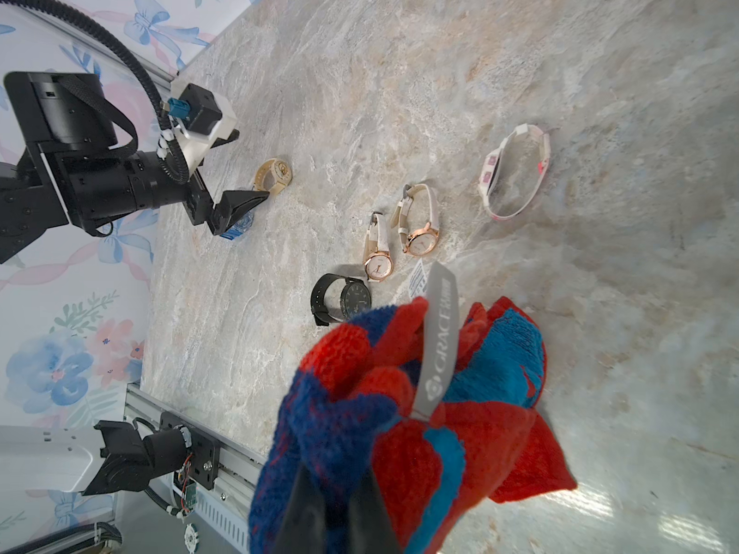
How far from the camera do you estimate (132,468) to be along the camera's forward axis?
1.399 ft

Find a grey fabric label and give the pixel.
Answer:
(440, 336)

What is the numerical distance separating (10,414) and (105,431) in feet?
1.08

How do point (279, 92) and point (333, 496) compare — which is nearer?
point (333, 496)

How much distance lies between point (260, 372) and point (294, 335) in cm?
8.6

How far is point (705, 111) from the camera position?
0.722ft

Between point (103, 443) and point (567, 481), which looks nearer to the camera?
point (567, 481)

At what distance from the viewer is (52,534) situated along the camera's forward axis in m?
0.58

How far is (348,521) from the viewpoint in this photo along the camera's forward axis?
0.07m

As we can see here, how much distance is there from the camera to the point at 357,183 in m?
0.38

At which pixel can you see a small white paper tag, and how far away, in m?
(418, 280), 0.319 m

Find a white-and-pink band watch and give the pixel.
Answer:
(511,167)

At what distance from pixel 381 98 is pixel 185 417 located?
0.59 meters

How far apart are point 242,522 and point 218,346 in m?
0.24

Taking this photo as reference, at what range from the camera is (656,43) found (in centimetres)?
23.7

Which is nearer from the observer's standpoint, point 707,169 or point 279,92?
point 707,169

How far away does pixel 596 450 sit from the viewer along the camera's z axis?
0.765 ft

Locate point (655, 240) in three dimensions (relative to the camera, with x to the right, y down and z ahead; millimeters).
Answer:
(192, -23, 227)

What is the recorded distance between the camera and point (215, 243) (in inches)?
21.48

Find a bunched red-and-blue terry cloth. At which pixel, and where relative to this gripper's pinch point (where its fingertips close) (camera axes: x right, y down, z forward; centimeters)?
[401,407], offset (1.5, -1.9, -1.5)

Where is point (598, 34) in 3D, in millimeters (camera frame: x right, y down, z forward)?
(176, -176, 256)
